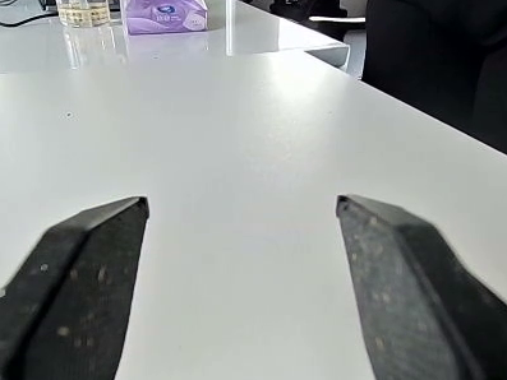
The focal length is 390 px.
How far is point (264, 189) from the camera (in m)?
0.24
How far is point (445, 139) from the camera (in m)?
0.30
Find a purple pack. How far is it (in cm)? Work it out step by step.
Location: (158, 3)
Opposite edges: (121, 5), (204, 1)
Size in pixels = √((204 - 121)² + (5 - 1)²) = 83 px
Real size ≈ 11.9 cm
Depth = focal length × real size / size in pixels = 390 × 11.9 / 83 = 55.9 cm
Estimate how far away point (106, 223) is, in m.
0.08
